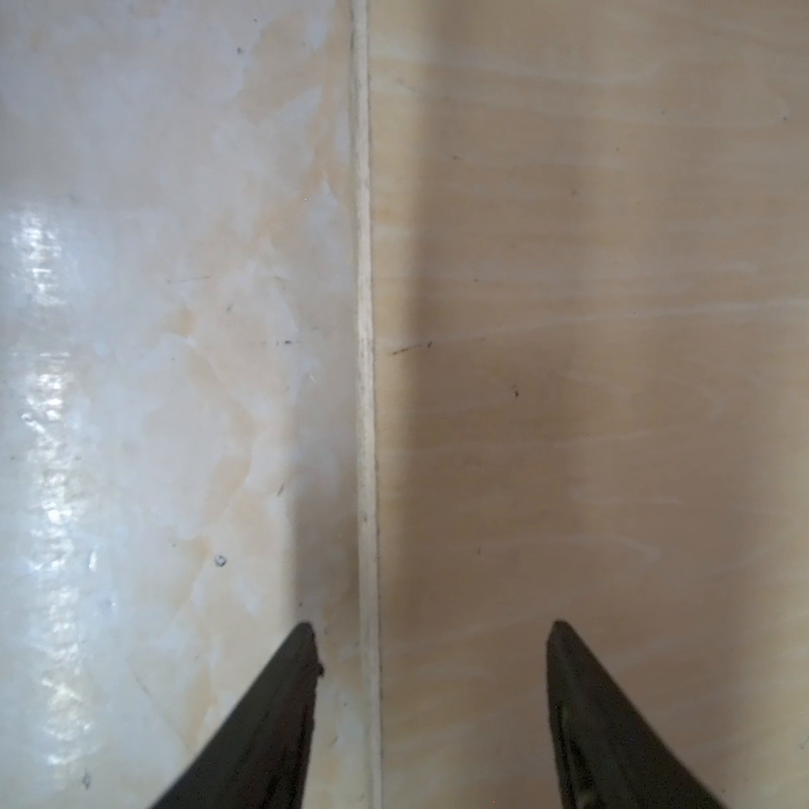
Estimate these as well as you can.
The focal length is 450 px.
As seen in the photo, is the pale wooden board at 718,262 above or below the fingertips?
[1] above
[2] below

1

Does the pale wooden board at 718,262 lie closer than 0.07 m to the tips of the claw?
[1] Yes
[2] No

2

